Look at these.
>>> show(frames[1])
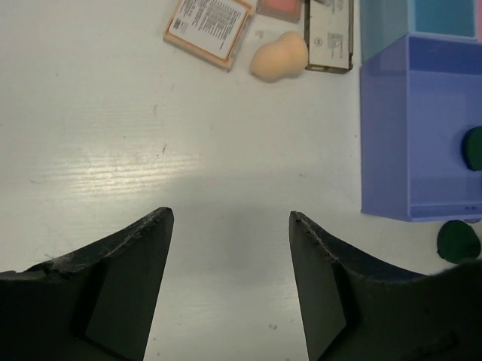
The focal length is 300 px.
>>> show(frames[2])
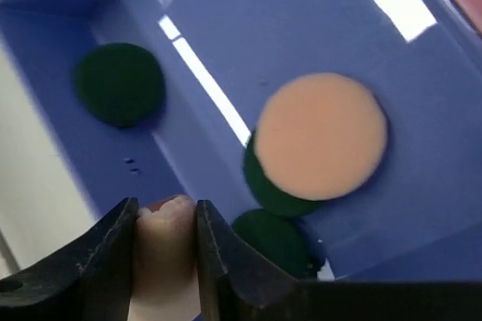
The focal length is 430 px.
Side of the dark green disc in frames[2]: left.
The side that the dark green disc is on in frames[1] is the right.
